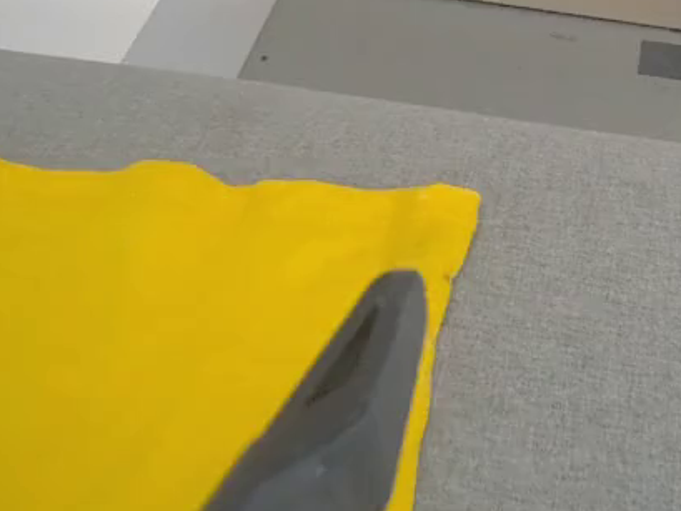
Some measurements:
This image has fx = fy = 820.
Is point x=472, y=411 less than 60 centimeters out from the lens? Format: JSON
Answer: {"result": true}
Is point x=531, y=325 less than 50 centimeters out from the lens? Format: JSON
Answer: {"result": true}
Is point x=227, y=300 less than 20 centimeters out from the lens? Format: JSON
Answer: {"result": false}
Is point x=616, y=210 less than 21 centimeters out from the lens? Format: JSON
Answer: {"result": false}
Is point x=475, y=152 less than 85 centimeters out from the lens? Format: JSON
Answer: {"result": true}
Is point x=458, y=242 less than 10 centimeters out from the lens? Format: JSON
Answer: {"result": false}
